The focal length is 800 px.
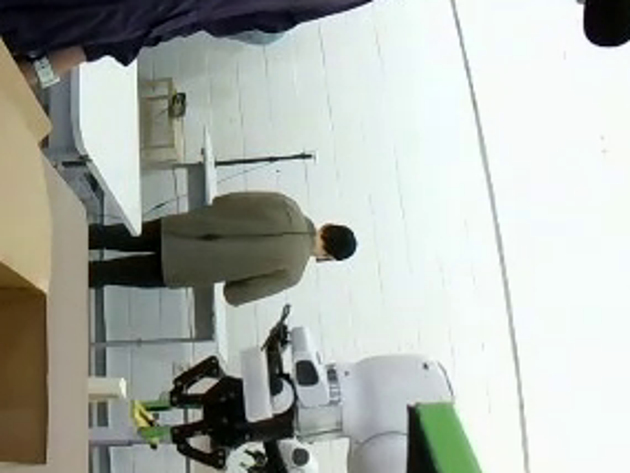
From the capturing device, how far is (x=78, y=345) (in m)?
1.208

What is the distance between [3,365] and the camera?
77.9 cm

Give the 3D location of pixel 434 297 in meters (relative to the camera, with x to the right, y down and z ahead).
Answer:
(0.660, 0.332, 4.362)

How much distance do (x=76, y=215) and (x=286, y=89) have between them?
3.522 m

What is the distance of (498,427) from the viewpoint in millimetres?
4208

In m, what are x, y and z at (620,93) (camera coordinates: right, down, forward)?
(1.882, -0.841, 4.608)

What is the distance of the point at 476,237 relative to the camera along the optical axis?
4.431m

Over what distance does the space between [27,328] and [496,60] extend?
4.286 m

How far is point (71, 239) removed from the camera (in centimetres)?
120.0

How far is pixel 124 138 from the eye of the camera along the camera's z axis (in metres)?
1.679

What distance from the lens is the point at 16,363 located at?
30.80 inches

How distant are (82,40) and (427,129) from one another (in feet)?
12.439

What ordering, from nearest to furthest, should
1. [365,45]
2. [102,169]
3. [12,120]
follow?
1. [12,120]
2. [102,169]
3. [365,45]

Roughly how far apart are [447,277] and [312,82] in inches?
53.97

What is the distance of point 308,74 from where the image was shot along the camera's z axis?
4.671 metres

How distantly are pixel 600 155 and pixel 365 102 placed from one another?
4.684ft

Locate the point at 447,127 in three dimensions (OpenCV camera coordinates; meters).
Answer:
(0.779, -0.624, 4.581)

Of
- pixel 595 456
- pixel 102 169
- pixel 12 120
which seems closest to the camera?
pixel 12 120

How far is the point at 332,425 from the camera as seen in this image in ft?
2.845

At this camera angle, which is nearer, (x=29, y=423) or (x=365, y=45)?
(x=29, y=423)

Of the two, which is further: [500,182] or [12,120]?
[500,182]

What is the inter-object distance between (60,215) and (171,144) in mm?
2998

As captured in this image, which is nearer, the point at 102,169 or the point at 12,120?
the point at 12,120
